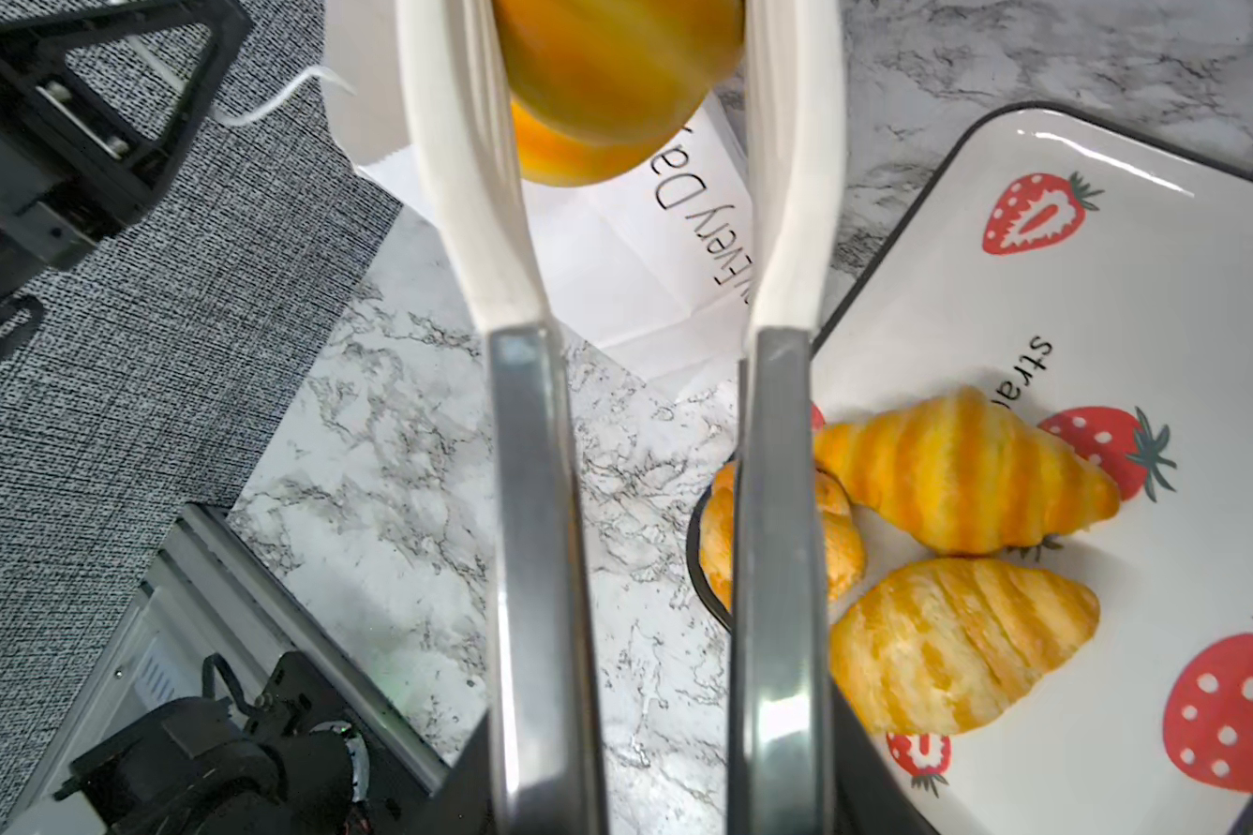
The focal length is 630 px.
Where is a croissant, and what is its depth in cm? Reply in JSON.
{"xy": [949, 466], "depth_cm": 31.2}
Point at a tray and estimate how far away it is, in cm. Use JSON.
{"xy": [1156, 302], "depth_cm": 34.4}
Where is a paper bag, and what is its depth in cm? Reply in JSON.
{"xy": [643, 243], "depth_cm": 27.4}
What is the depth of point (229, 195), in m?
0.572
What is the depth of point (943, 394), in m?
0.370
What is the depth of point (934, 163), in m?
0.426
